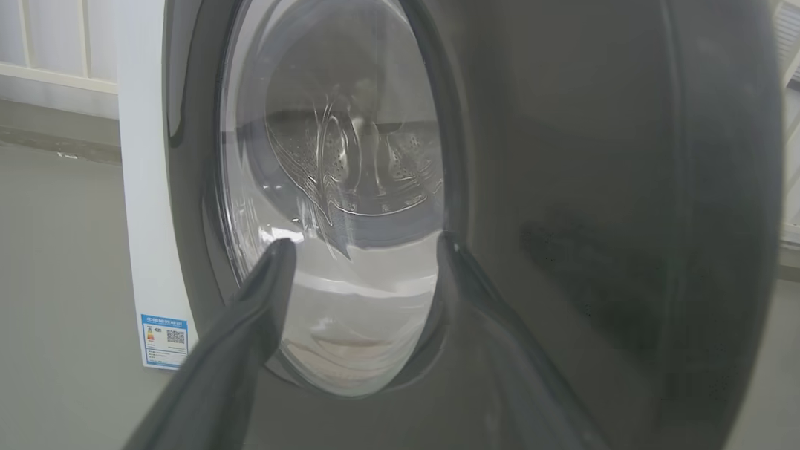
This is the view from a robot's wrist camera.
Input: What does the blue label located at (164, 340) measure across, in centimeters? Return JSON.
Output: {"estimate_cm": 7.5}
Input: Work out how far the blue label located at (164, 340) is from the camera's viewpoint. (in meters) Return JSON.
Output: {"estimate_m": 0.561}
